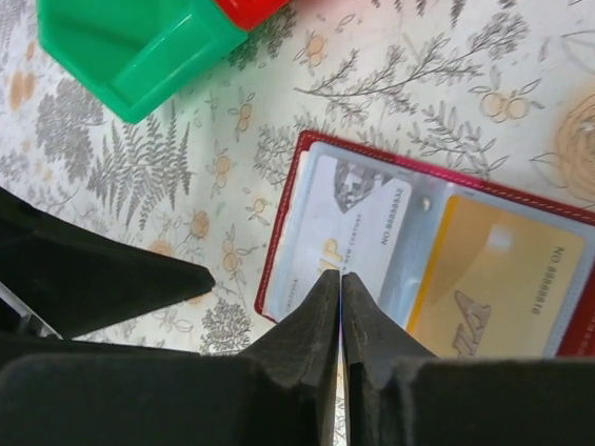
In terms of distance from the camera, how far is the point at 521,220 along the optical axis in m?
0.160

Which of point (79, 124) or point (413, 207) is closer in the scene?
point (413, 207)

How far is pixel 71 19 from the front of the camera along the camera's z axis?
0.966 feet

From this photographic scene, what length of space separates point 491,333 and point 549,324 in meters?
0.021

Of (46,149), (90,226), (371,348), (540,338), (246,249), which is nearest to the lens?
(371,348)

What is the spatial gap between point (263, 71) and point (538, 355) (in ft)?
0.676

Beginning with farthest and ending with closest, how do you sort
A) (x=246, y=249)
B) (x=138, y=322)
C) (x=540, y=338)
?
1. (x=138, y=322)
2. (x=246, y=249)
3. (x=540, y=338)

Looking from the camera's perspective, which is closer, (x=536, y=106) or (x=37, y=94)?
(x=536, y=106)

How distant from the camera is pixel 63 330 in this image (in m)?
0.219

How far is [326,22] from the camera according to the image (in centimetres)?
23.6

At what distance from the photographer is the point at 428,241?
0.181 metres

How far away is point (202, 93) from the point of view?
1.012ft

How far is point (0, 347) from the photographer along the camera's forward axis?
147 mm

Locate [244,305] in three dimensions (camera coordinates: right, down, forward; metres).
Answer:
(-0.030, 0.049, 0.274)

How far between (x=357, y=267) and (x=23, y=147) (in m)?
0.479

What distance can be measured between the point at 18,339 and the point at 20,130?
0.472 metres

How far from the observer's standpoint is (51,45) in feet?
0.933

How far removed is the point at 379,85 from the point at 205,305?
0.176 meters

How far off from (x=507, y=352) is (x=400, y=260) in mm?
55

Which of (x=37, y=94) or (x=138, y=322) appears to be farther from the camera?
(x=37, y=94)

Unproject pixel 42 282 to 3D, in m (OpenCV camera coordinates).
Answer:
(-0.106, 0.025, 0.201)

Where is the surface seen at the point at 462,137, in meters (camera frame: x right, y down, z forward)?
(0.069, -0.036, 0.183)

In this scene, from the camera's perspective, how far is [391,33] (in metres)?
0.209
